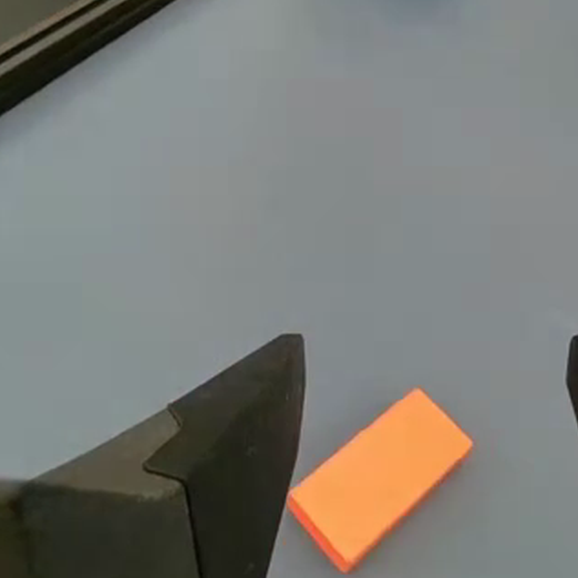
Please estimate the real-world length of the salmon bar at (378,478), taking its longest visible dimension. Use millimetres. 62 millimetres.
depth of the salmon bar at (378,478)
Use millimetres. 195 millimetres.
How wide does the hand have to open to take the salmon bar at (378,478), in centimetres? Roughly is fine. 3 centimetres.
